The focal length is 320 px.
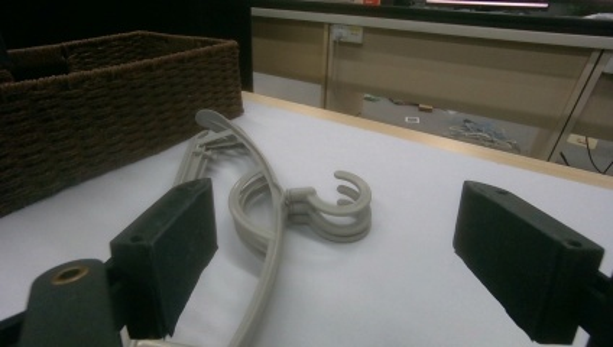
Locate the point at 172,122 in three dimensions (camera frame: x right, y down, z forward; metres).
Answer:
(-0.188, -0.073, 0.444)

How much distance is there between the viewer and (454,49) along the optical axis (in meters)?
1.46

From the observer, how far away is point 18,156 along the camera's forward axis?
0.31 meters

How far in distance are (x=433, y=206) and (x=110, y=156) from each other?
1.263 feet

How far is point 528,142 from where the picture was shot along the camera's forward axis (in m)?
1.92

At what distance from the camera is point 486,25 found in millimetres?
1314

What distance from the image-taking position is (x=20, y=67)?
0.49 meters

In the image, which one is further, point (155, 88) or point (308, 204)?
point (155, 88)

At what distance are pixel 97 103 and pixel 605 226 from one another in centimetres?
55.8

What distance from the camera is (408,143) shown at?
1.566ft

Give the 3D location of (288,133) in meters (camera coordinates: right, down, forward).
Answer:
(-0.028, -0.063, 0.501)

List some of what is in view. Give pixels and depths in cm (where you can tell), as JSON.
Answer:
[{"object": "basket wall", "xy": [109, 109], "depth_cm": 36.7}, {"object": "hangers", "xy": [289, 210]}]

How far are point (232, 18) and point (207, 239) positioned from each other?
1.26 metres

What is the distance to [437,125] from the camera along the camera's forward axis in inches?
87.64

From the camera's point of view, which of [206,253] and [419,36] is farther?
[419,36]

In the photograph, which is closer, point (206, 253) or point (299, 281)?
point (206, 253)

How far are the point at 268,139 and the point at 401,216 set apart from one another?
9.37 inches

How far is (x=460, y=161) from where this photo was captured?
0.43 metres
